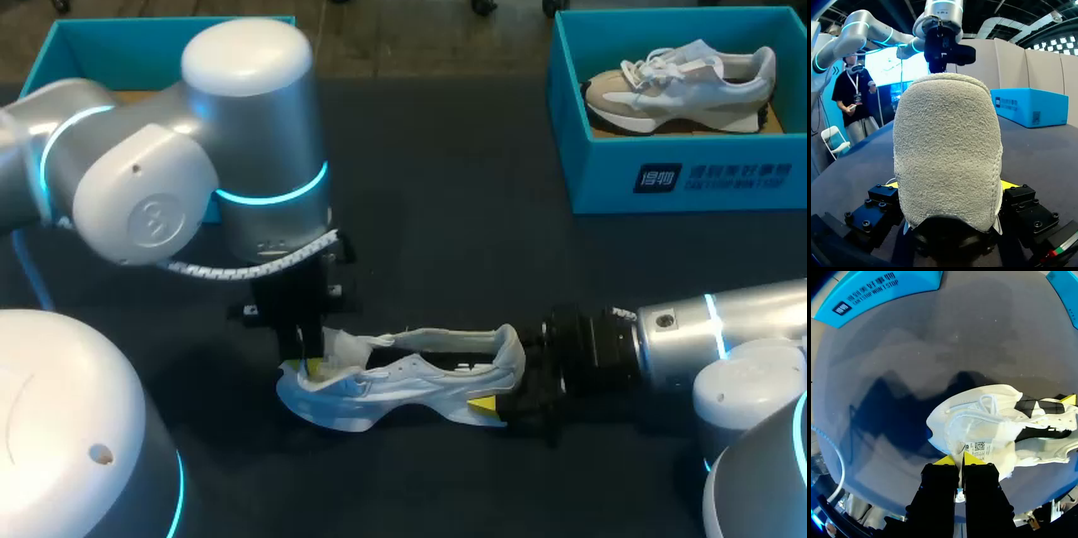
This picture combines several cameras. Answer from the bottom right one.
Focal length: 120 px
[request] How far is the spot at pixel (910, 377) from me, looking through this camera? Tell me briefly.
[reply] That's 19.4 cm.
[request] What's the range from the camera to the spot at pixel (951, 335)? Tell me briefly.
[reply] Looks like 17.9 cm.
[request] Give me the depth of the spot at pixel (1051, 373). Tell me briefly.
[reply] Its depth is about 16.0 cm.
[request] What's the z-distance of the spot at pixel (1052, 384) from the camera? Tell me briefly.
[reply] Its depth is about 16.2 cm.
[request] Distance between the spot at pixel (951, 335) and the spot at pixel (1005, 337) please
Tell me briefly.
[reply] Best guess: 9.9 cm.
[request] So how far is the spot at pixel (979, 344) from the spot at pixel (910, 377)? Tell me briefly.
[reply] Just about 13.1 cm.
